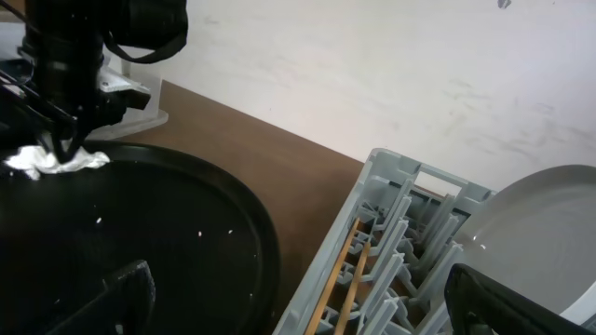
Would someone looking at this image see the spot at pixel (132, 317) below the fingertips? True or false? True.
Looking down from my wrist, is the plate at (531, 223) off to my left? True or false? false
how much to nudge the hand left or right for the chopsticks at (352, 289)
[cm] 5.6cm right, approximately.
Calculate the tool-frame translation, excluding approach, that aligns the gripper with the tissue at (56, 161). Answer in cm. Shift 28.0cm left and 6.8cm down.
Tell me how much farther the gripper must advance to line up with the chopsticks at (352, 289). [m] 0.151m ahead.
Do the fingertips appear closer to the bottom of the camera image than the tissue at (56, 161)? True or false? True.
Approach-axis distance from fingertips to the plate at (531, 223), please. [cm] 17.3cm in the pointing direction.
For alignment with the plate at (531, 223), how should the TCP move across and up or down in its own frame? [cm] It's 22.9cm right and 10.1cm down in the gripper's frame.
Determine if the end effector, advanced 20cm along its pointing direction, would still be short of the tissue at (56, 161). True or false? true
